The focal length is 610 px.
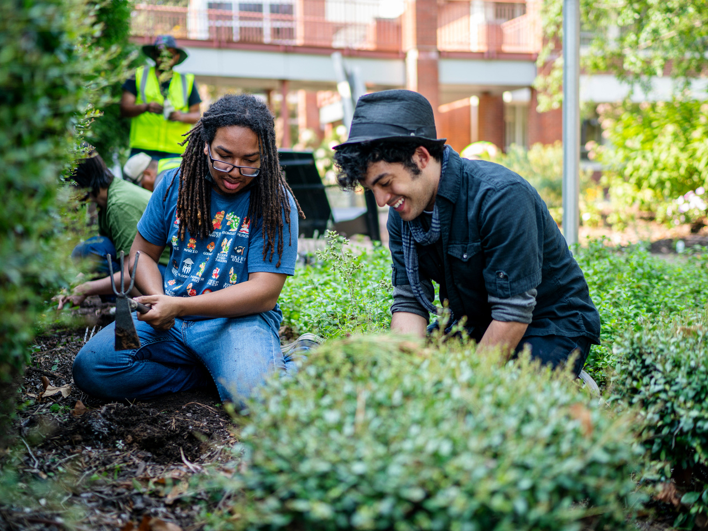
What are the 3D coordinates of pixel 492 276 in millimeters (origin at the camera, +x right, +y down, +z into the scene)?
(567, 46, 2511)

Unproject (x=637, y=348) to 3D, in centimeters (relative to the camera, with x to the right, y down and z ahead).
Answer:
(109, 32, 236)

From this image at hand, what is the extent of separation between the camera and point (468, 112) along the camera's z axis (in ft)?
74.6

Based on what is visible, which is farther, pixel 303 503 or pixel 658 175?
pixel 658 175

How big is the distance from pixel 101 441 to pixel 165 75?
3567 mm

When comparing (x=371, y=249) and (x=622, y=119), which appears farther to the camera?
(x=622, y=119)

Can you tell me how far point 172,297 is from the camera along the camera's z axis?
286 cm

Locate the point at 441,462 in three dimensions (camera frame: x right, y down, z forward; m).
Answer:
(0.20, 0.46, 1.42)

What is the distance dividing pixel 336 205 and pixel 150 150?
10142mm

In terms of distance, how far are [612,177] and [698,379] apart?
35.2 ft

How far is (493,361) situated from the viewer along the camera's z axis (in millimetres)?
1889

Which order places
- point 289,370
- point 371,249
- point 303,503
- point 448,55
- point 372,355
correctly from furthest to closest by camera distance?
point 448,55 → point 371,249 → point 289,370 → point 372,355 → point 303,503

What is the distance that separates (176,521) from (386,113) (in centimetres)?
165

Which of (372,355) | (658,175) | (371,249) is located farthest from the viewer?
(658,175)

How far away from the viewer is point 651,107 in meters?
11.5

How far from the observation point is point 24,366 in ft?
8.98

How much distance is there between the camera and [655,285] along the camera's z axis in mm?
4891

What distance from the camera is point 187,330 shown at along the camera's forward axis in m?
3.11

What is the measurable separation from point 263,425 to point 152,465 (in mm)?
1023

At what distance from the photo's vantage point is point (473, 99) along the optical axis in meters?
22.3

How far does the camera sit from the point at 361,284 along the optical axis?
4088 millimetres

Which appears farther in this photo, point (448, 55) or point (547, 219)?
point (448, 55)

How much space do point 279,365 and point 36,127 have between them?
5.71ft
